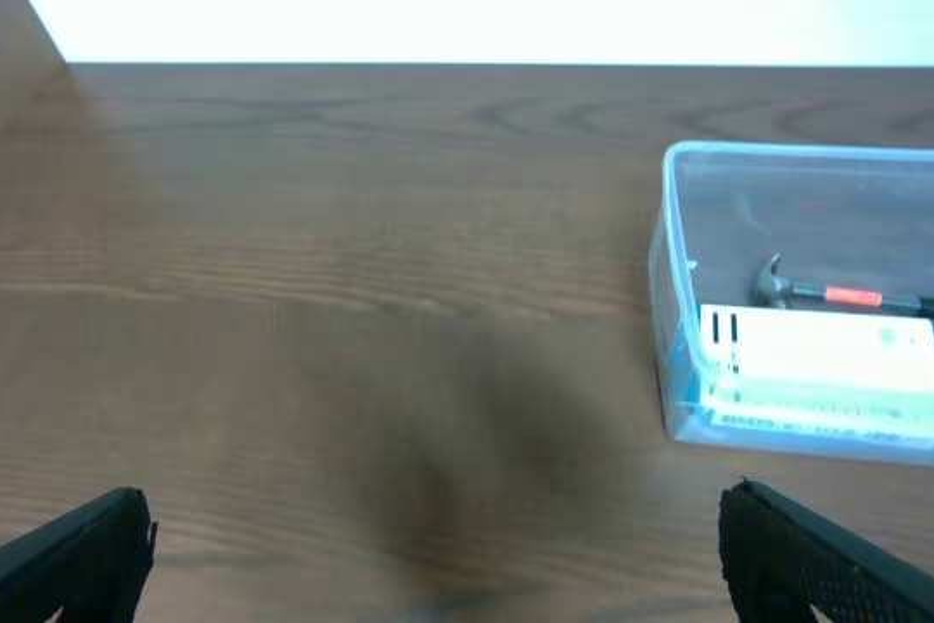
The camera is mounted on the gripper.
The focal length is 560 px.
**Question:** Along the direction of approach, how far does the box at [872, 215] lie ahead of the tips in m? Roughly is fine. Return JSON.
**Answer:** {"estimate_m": 0.32}

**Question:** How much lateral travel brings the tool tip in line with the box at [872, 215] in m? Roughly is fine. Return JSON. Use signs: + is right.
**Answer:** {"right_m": 0.31}

